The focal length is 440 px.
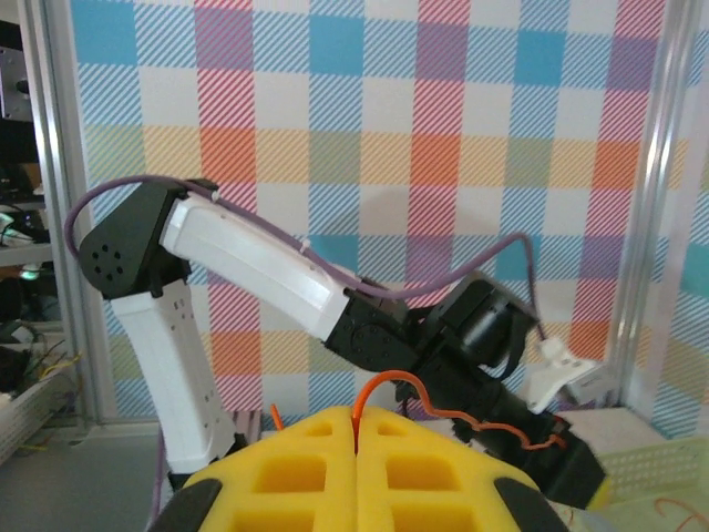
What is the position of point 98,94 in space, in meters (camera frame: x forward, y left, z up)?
(0.660, 0.384, 0.264)

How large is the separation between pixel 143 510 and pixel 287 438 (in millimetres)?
654

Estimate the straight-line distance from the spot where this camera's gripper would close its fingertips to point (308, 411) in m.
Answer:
0.78

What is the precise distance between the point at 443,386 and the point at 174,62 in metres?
0.62

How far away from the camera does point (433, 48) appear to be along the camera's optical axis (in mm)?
709

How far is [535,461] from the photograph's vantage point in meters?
0.36

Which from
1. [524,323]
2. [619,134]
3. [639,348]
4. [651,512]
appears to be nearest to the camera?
[524,323]

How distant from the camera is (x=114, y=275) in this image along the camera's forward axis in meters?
0.39

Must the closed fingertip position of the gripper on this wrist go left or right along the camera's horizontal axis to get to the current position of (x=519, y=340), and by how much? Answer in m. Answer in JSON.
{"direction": "right", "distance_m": 0.135}

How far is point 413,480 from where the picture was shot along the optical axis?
0.07m

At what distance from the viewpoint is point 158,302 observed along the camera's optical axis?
0.41 m

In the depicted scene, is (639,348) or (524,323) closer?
(524,323)

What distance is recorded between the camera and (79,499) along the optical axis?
599 millimetres

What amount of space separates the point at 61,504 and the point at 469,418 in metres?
0.57

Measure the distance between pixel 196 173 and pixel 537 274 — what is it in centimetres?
64.3

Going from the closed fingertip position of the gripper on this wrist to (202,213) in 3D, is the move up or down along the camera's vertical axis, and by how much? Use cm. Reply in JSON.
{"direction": "up", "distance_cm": 8.2}

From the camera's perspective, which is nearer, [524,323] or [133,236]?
[524,323]

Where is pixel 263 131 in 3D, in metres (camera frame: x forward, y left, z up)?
(0.705, 0.140, 0.221)

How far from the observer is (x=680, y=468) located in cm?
62.3

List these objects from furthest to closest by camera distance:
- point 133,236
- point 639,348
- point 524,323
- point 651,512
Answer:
point 639,348 > point 651,512 > point 133,236 > point 524,323

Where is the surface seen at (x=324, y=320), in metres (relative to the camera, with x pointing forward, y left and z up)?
(0.372, 0.022, -0.045)

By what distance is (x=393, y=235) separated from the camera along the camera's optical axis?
2.539 ft

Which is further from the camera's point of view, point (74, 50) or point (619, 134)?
point (619, 134)

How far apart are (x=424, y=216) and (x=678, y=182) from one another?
458 mm

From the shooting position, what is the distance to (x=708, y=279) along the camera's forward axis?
2.354 feet

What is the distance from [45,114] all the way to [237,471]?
2.477ft

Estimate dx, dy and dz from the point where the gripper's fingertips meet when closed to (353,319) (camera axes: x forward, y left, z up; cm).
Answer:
(27.4, -0.2, -0.9)
